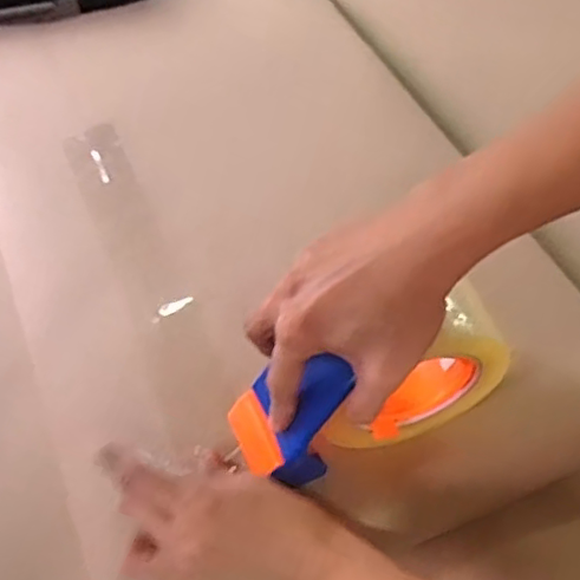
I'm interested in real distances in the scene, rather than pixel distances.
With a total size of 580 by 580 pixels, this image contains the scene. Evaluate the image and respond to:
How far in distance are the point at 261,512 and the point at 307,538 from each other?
28 millimetres

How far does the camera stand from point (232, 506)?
339mm

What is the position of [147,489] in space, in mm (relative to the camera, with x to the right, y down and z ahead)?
(-74, 106, 344)

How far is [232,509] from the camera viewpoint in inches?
13.31

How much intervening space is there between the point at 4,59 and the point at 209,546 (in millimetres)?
561

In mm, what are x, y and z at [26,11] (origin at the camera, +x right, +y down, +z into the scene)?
(-261, -268, 776)

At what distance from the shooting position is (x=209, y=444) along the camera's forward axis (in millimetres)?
431

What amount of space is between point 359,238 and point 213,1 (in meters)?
0.539

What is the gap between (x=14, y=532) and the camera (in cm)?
47.9

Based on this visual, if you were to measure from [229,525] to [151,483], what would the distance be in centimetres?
4.6

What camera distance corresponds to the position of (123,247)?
1.796 ft

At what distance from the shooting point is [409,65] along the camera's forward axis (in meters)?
0.764

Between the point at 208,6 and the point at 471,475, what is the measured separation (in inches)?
22.74

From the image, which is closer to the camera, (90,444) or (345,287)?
(345,287)

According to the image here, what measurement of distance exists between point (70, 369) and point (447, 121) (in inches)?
17.80

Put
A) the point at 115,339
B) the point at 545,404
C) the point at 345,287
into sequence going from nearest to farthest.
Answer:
1. the point at 345,287
2. the point at 545,404
3. the point at 115,339

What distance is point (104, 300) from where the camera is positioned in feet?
1.714

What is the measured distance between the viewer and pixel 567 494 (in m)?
0.416

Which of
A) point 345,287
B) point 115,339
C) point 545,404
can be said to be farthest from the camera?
point 115,339

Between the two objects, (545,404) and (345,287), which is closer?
(345,287)

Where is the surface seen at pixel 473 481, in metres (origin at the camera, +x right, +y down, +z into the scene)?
(0.116, 0.122, 0.404)

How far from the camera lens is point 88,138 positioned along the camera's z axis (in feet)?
2.102
